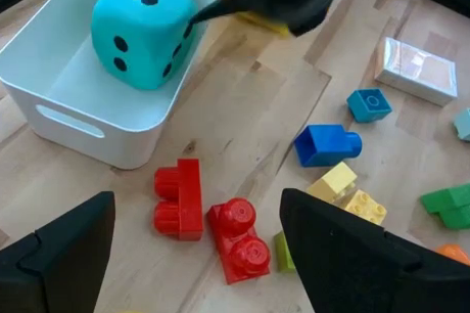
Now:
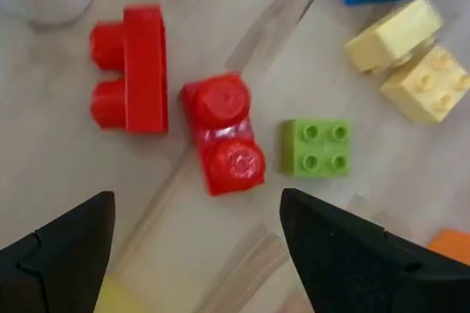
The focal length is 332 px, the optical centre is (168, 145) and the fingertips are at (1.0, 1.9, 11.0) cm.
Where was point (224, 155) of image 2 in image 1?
[242, 248]
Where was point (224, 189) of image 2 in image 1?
[241, 277]
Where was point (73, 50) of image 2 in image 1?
[138, 185]
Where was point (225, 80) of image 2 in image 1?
[240, 200]
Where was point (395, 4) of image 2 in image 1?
[331, 168]
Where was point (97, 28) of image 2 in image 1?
[159, 170]
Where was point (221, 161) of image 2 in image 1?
[240, 253]
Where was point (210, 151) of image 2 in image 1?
[231, 249]
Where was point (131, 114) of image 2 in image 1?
[183, 219]
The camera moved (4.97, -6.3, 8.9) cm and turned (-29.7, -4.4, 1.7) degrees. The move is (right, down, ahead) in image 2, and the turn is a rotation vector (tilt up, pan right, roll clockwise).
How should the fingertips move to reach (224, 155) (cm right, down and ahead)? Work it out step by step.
Same point in image 1: (242, 248)
Lens distortion: small
Corrected for the turn = (242, 248) rotated by (29.7, 4.4, -1.7) degrees = (268, 69)
Disparity in y = 69 - 155 = -86 px
Pixels from centre = 69 - 145 = -76 px
Depth = (focal length × move down - pixels from centre × move ahead) / disparity = (332 × (-6.3) - (-76) × 8.9) / (-86) = (-2091.6 - (-676.4)) / (-86) = -1415.2 / (-86) = 16.5 cm
Right of the camera = (x - centre x) × depth / focal length = (224 - 168) × 16.5 / 332 = 2.8 cm
Down from the camera = (y - centre y) × depth / focal length = (155 - 145) × 16.5 / 332 = 0.5 cm
From the fingertips = (right, down, depth) - fingertips = (2.8, 0.5, 16.5) - (1.0, 1.9, 11.0) = (1.8, -1.4, 5.5) cm
Between the fingers? no
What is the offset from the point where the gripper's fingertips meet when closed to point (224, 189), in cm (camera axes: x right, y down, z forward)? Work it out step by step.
Same point in image 1: (241, 277)
Lens distortion: small
Corrected for the turn = (241, 277) rotated by (29.7, 4.4, -1.7) degrees = (265, 96)
Disparity in y = 96 - 189 = -93 px
Pixels from centre = 96 - 145 = -49 px
Depth = (focal length × move down - pixels from centre × move ahead) / disparity = (332 × (-6.3) - (-49) × 8.9) / (-93) = (-2091.6 - (-436.1)) / (-93) = -1655.5 / (-93) = 17.8 cm
Right of the camera = (x - centre x) × depth / focal length = (224 - 168) × 17.8 / 332 = 3.0 cm
Down from the camera = (y - centre y) × depth / focal length = (189 - 145) × 17.8 / 332 = 2.4 cm
From the fingertips = (right, down, depth) - fingertips = (3.0, 2.4, 17.8) - (1.0, 1.9, 11.0) = (2.0, 0.5, 6.8) cm
Between the fingers? no
